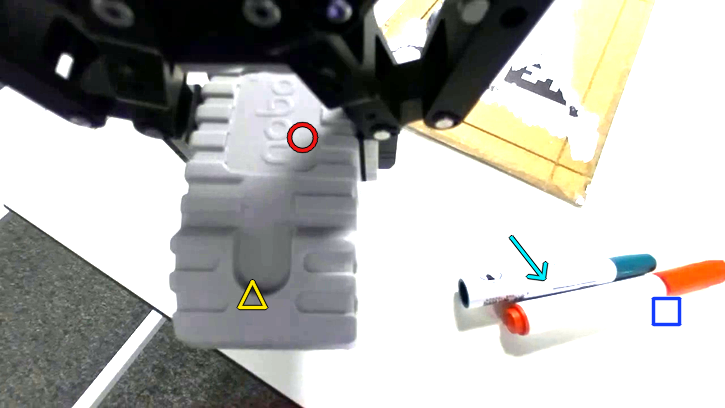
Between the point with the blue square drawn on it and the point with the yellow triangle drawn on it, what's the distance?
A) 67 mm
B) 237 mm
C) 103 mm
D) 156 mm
B)
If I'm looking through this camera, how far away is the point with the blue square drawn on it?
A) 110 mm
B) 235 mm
B)
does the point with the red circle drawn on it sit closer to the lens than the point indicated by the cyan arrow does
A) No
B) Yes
B)
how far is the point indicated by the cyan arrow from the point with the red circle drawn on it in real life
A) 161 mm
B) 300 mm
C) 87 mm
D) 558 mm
A)
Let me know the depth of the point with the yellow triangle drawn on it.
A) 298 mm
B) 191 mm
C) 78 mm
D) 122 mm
D)
